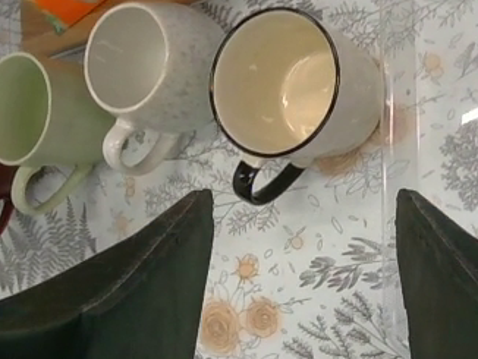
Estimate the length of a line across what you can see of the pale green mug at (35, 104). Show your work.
Physical size ≈ 12.0 cm
Edges: (10, 54), (76, 186)
Apparent size = √((76 - 10)² + (186 - 54)²) = 148 px
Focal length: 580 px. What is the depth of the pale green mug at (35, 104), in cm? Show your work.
Distance from the camera = focal length × physical size / apparent size = 580 × 12.0 / 148 = 47.0 cm
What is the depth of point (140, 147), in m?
0.495
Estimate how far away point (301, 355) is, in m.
0.410
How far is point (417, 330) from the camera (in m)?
0.117
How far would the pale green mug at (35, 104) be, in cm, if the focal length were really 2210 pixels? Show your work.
Distance from the camera = focal length × physical size / apparent size = 2210 × 12.0 / 148 = 179.2 cm
